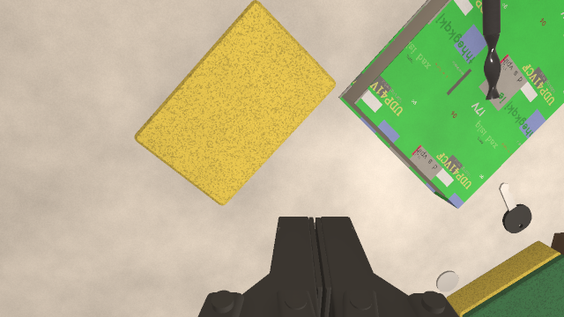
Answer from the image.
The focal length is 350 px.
The approach-axis offset between the TCP and the sponge @ (x=516, y=287) is 133 mm.
The forward distance from the fingertips along the approach axis to the book is 148 mm.
From the end effector fingertips to the coin it is 272 mm.
The arm's lateral step to align the jaws with the book is 104 mm right.
Compared with the fingertips, the sponge @ (x=236, y=105) sits off to the side by 37 mm left.
The gripper's remaining advance to be level with the drill bit is 150 mm.
